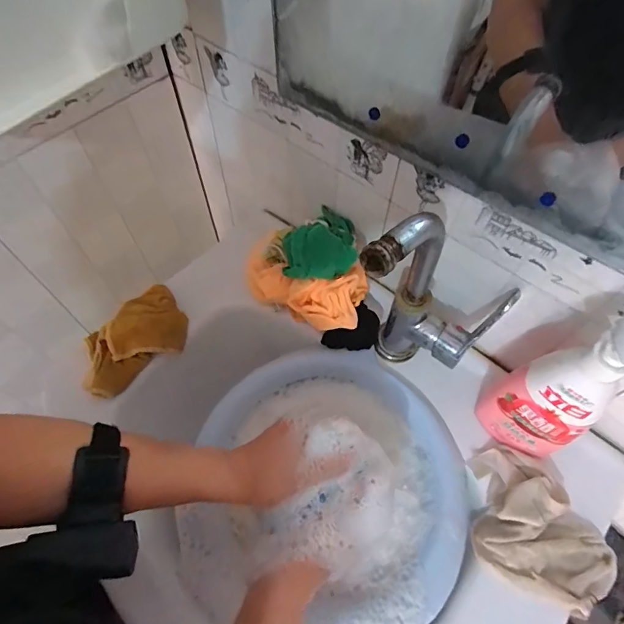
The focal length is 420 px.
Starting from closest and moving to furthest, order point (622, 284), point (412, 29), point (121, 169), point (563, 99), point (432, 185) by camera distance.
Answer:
1. point (622, 284)
2. point (432, 185)
3. point (121, 169)
4. point (563, 99)
5. point (412, 29)

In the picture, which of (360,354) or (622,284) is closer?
(622,284)

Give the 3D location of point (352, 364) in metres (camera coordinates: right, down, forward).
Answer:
(0.051, 0.066, 0.525)

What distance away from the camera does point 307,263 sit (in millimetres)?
471

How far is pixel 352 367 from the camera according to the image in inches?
20.69

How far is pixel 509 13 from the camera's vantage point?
0.649 metres

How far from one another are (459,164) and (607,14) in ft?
1.710

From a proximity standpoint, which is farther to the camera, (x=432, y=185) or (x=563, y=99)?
(x=563, y=99)

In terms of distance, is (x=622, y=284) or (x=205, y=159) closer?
(x=622, y=284)

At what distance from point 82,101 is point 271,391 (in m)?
0.415

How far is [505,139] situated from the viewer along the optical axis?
0.396 m

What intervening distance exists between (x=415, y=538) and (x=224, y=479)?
8.61 inches

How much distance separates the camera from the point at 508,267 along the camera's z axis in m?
0.412

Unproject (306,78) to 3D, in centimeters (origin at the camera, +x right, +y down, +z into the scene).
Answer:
(-0.6, -23.6, 42.4)

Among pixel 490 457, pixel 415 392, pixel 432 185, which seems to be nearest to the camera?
pixel 432 185

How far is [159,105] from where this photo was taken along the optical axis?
595mm

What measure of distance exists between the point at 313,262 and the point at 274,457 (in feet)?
0.708

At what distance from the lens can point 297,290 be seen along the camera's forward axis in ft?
1.645

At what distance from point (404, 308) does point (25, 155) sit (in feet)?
1.539

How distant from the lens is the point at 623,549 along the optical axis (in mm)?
580

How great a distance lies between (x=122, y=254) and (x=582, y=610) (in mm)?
715

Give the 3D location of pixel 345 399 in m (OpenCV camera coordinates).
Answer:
(0.042, 0.109, 0.520)

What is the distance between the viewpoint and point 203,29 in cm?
48.2
